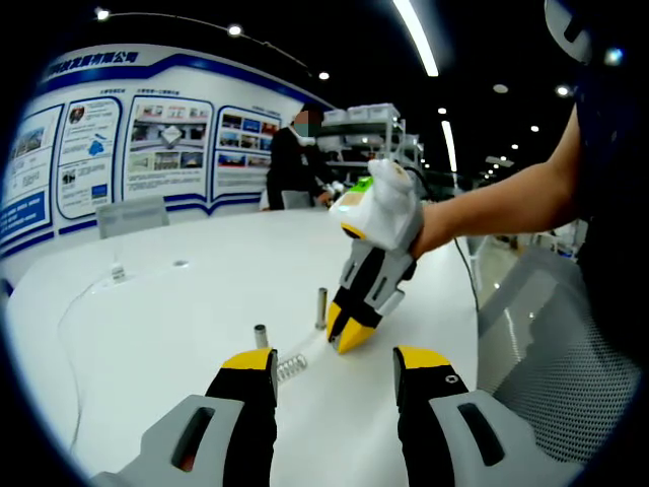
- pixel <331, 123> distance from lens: 2534 millimeters
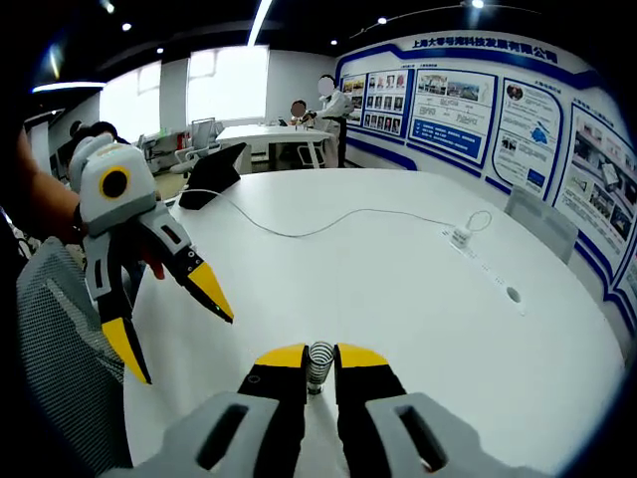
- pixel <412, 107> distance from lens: 2168 millimeters
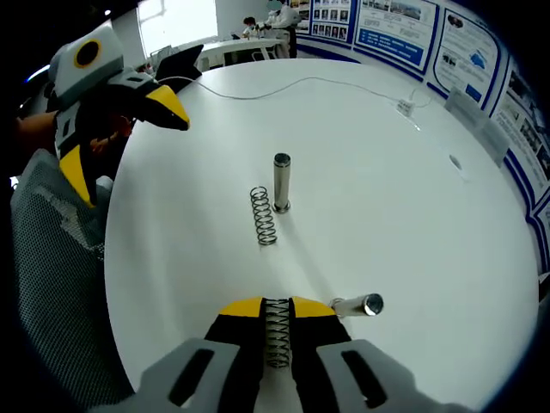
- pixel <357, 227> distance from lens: 156 millimeters
